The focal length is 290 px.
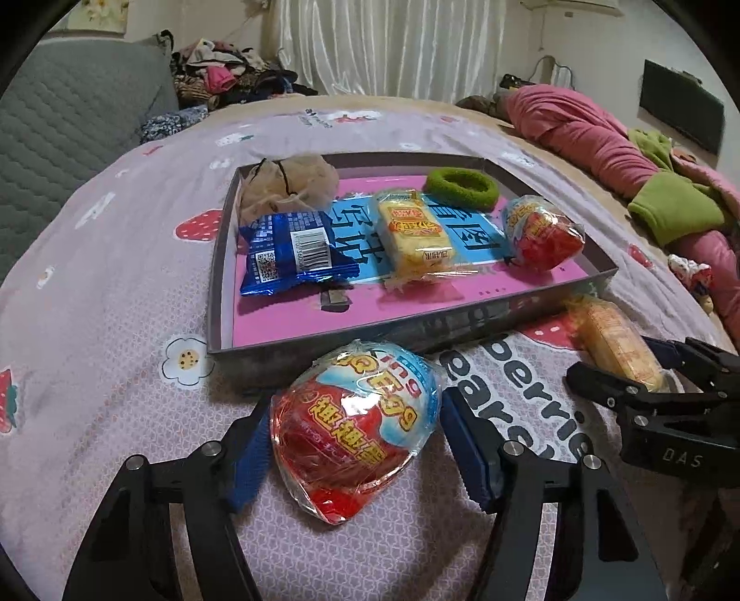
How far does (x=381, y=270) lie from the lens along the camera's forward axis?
0.190 m

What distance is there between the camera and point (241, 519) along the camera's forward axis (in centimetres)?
8.5

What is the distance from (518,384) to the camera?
139 mm

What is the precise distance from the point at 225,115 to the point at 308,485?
122.6 cm

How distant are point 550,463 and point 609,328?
125 mm

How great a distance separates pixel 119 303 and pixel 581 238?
0.342m

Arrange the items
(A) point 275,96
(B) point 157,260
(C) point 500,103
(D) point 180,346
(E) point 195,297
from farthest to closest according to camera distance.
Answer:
(A) point 275,96 > (C) point 500,103 > (B) point 157,260 > (E) point 195,297 > (D) point 180,346

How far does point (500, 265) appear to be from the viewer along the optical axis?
8.07 inches

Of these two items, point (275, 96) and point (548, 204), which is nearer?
point (548, 204)

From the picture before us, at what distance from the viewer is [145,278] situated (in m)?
0.171

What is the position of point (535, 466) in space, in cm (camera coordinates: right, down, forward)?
(4.9, 4.3, 6.3)

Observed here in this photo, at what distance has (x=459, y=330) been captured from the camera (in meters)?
0.145

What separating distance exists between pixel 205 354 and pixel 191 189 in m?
0.242

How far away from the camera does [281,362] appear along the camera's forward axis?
120mm

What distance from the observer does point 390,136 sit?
40.9 centimetres

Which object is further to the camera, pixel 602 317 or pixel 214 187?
pixel 214 187

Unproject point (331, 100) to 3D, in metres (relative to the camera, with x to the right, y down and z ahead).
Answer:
(-0.143, -0.899, 0.929)

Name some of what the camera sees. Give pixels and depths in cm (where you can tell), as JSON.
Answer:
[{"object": "wrapped red-and-blue toy egg", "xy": [541, 234], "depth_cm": 17.3}, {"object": "blue snack packet", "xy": [292, 252], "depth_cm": 16.0}, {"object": "pink strawberry bedspread", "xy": [116, 278]}, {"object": "green hair band", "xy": [463, 187]}, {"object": "beige mesh pouch", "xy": [287, 185]}, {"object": "grey quilted cushion", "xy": [60, 120]}]
